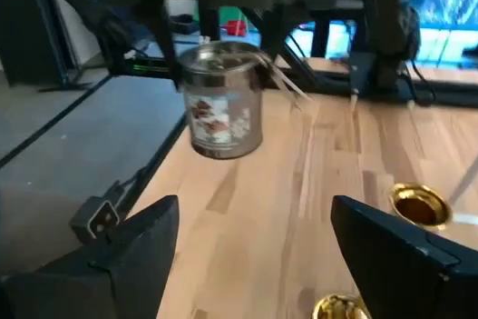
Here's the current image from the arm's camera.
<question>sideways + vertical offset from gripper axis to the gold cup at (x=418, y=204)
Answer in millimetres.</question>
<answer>99 to the right, 32 down</answer>
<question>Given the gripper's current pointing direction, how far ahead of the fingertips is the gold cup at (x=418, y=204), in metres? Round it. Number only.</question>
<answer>0.06</answer>
